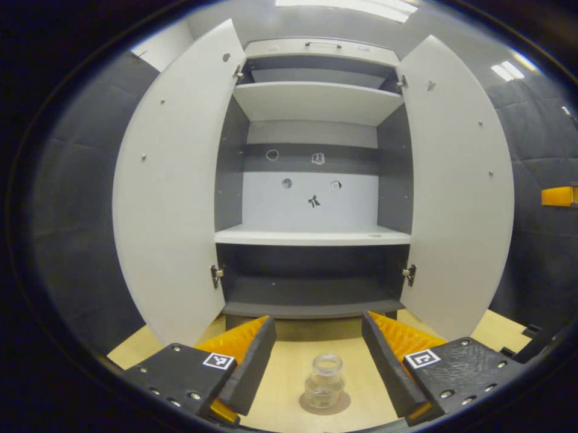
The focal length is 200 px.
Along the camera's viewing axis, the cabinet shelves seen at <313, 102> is 52 cm out.
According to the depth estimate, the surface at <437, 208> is 31 cm from the camera.
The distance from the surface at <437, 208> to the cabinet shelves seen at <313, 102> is 51 cm.
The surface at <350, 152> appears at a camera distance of 68 cm.
